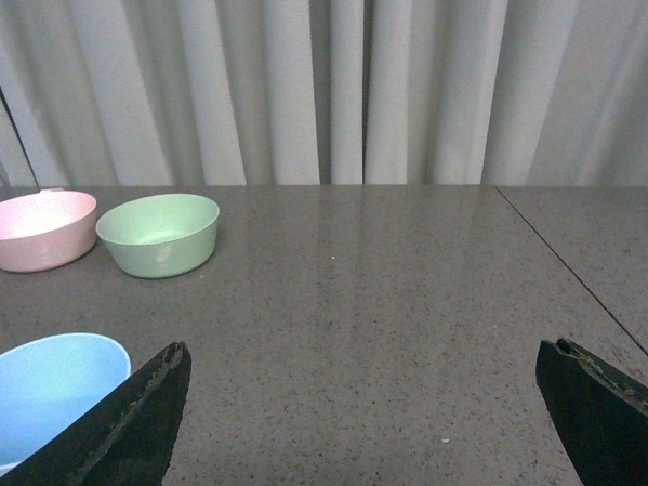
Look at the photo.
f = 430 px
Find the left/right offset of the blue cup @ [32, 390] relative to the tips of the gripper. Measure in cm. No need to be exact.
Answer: 16 to the left
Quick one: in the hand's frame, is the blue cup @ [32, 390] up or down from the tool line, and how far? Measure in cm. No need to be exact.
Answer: 10 down
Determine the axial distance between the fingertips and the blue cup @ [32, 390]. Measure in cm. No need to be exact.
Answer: 8
